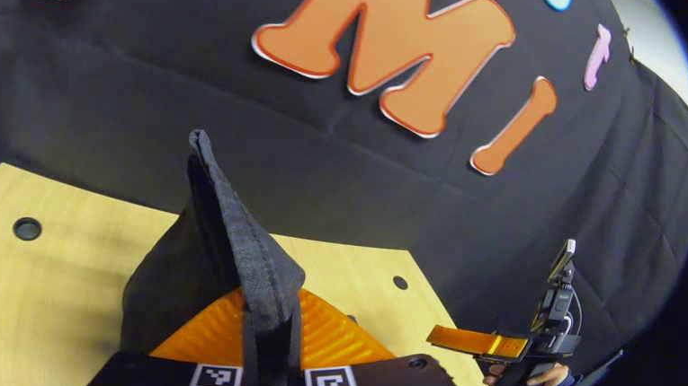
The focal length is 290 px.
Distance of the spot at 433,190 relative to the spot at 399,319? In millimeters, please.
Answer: 383
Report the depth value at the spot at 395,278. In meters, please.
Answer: 0.83
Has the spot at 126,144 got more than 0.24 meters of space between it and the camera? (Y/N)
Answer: Y
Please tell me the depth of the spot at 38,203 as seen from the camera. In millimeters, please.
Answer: 327
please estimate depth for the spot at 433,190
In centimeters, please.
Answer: 70
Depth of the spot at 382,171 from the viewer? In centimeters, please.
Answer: 59
